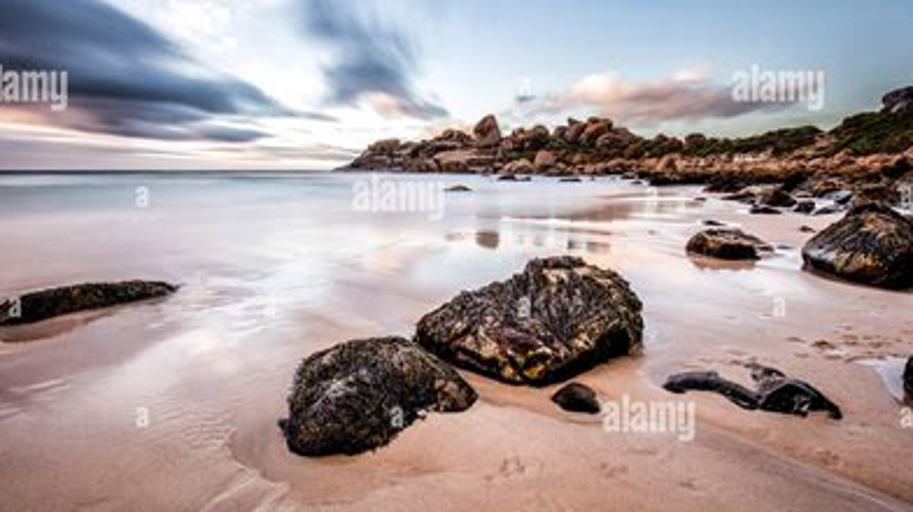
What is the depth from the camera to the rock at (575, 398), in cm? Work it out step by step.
Edge pixels: (551, 396), (599, 402)
Physical size across the line of sight: about 37.0 cm
Size in the image = sqrt((599 - 551)^2 + (402 - 396)^2) = 48 px
Focal length: about 470 px
Depth = focal length * physical size / size in the image = 470 * 37.0 / 48 = 362.3 cm
